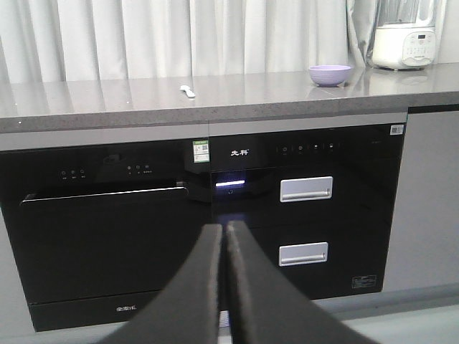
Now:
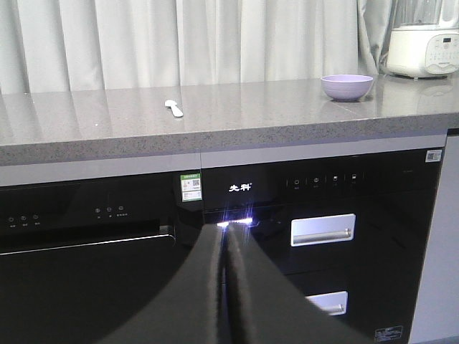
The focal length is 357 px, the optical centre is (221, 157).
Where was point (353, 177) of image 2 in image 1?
[331, 146]
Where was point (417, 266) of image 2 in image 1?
[386, 223]
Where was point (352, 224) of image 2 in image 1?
[330, 185]
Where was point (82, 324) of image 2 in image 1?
[114, 260]
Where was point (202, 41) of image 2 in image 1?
[211, 38]
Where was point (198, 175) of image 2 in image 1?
[206, 142]
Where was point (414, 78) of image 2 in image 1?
[394, 70]
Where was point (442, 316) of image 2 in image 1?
[411, 269]
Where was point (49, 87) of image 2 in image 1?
[82, 77]
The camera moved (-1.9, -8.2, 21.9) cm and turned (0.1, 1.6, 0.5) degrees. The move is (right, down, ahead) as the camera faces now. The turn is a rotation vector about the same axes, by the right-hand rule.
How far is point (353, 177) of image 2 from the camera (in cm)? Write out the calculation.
Same point in image 1: (331, 146)
Lens distortion: small
With the camera's turn undone = (331, 146) rotated by (-0.1, -1.6, -0.5) degrees = (320, 146)
Parallax in x = 320 - 353 = -33 px
Pixels from centre = 320 - 221 = 99 px
Depth = (focal length * move right - pixels from centre * move ahead) / parallax = (357 * (-1.9) - 99 * 21.9) / (-33) = (-678.3 - 2168.1) / (-33) = -2846.4 / (-33) = 86.3 cm
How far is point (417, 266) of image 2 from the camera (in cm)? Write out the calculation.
Same point in image 1: (386, 223)
Lens distortion: small
With the camera's turn undone = (386, 223) rotated by (-0.1, -1.6, -0.5) degrees = (375, 221)
Parallax in y = 221 - 266 = -45 px
Pixels from centre = 221 - 157 = 64 px
Depth = (focal length * move down - pixels from centre * move ahead) / parallax = (357 * (-8.2) - 64 * 21.9) / (-45) = (-2927.4 - 1401.6) / (-45) = -4329 / (-45) = 96.2 cm
